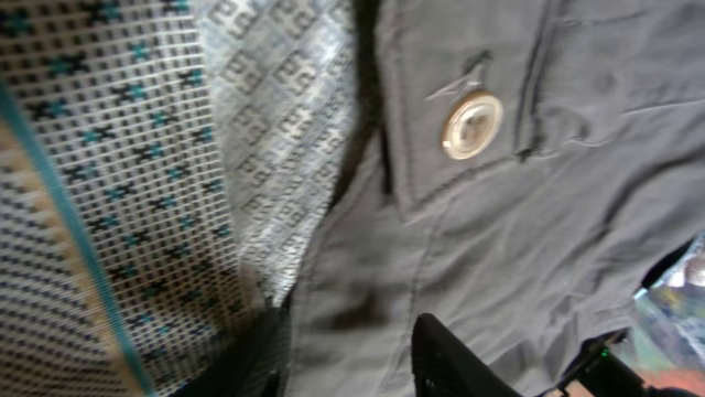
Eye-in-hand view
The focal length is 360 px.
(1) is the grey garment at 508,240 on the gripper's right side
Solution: yes
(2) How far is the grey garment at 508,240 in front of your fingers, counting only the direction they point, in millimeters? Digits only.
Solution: 39
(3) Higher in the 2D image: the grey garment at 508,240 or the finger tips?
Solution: the grey garment at 508,240
